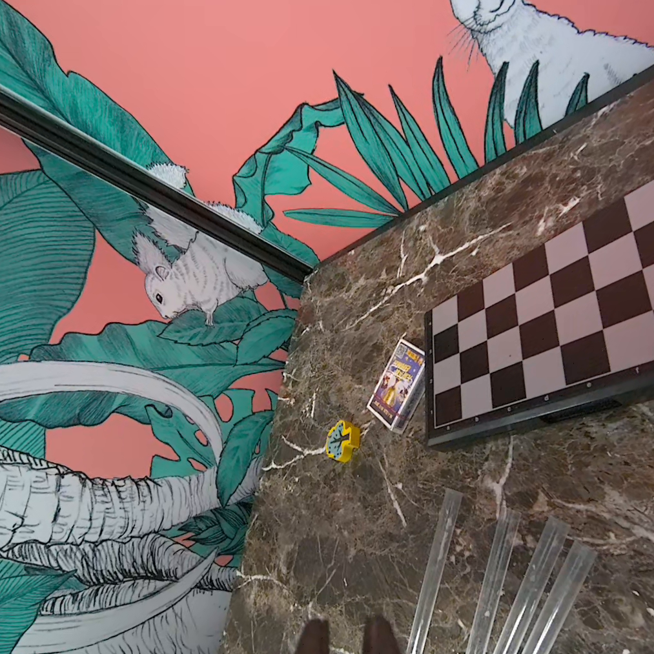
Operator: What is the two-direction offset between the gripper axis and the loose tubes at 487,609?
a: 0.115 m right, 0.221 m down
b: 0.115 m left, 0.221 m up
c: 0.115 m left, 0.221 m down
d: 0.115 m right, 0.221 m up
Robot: a
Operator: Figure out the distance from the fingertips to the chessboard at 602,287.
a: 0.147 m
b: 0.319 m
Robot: b
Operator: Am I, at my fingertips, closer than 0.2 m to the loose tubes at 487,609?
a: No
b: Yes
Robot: a
